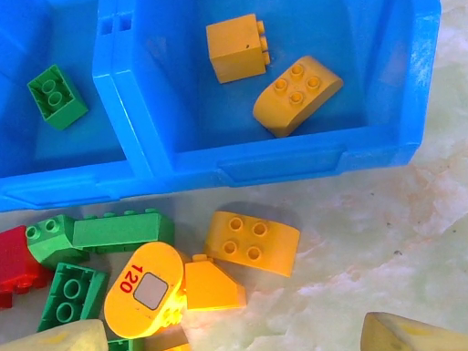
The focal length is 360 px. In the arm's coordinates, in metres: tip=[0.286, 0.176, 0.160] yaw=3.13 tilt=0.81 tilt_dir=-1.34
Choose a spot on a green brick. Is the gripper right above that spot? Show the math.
Green brick: at (61, 105)
Spot straight below the gripper: (289, 325)
Error right in the image ≈ -0.173 m
Error up in the image ≈ 0.177 m
Image right, in the arm's axes = (cos(yaw), sin(yaw)) = (cos(3.13), sin(3.13)) = (-1.000, 0.012)
Image up, in the arm's axes = (-sin(yaw), cos(yaw)) = (-0.012, -1.000)
Move = error right × image right + error up × image up = -0.173 × (-1.000, 0.012) + 0.177 × (-0.012, -1.000) = (0.171, -0.179) m
Target = tip + move = (0.286, 0.176) + (0.171, -0.179) = (0.457, -0.003) m
Distance to move = √(0.171² + (-0.179)²) = 0.248 m
Lined up (within 0.02 m)? 0.248 ≥ 0.02, so no
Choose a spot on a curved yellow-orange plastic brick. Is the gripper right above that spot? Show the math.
Curved yellow-orange plastic brick: at (130, 319)
Spot straight below the gripper: (289, 325)
Error right in the image ≈ -0.094 m
Error up in the image ≈ 0.006 m
Image right, in the arm's axes = (cos(yaw), sin(yaw)) = (cos(3.13), sin(3.13)) = (-1.000, 0.012)
Image up, in the arm's axes = (-sin(yaw), cos(yaw)) = (-0.012, -1.000)
Move = error right × image right + error up × image up = -0.094 × (-1.000, 0.012) + 0.006 × (-0.012, -1.000) = (0.094, -0.007) m
Target = tip + move = (0.286, 0.176) + (0.094, -0.007) = (0.380, 0.169) m
Distance to move = √(0.094² + (-0.007)²) = 0.094 m
Lined up (within 0.02 m)? 0.094 ≥ 0.02, so no
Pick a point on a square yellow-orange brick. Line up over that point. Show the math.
Square yellow-orange brick: at (237, 43)
Spot straight below the gripper: (289, 325)
Error right in the image ≈ -0.018 m
Error up in the image ≈ 0.197 m
Image right, in the arm's axes = (cos(yaw), sin(yaw)) = (cos(3.13), sin(3.13)) = (-1.000, 0.012)
Image up, in the arm's axes = (-sin(yaw), cos(yaw)) = (-0.012, -1.000)
Move = error right × image right + error up × image up = -0.018 × (-1.000, 0.012) + 0.197 × (-0.012, -1.000) = (0.016, -0.197) m
Target = tip + move = (0.286, 0.176) + (0.016, -0.197) = (0.302, -0.021) m
Distance to move = √(0.016² + (-0.197)²) = 0.198 m
Lined up before the move (within 0.02 m)? 0.198 ≥ 0.02, so no
